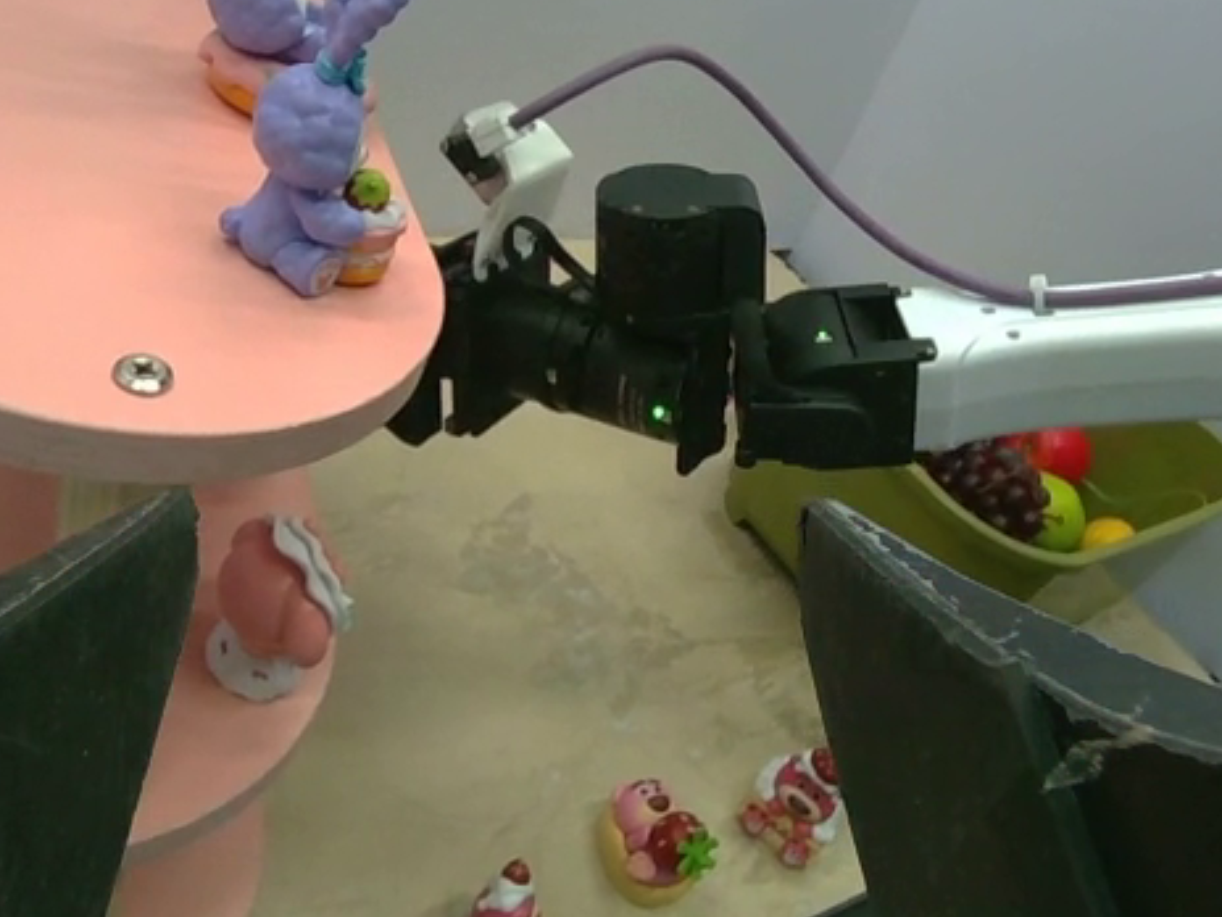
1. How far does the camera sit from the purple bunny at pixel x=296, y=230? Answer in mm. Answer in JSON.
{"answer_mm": 275}
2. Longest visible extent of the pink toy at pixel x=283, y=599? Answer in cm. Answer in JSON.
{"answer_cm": 6.6}
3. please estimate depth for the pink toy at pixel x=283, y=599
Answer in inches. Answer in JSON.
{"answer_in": 13.3}
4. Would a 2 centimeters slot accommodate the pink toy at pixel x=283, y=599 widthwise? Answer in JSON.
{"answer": false}
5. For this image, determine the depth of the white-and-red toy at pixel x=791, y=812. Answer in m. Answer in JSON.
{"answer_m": 0.590}
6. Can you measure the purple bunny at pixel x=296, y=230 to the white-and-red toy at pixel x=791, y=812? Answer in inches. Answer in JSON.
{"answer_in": 19.0}
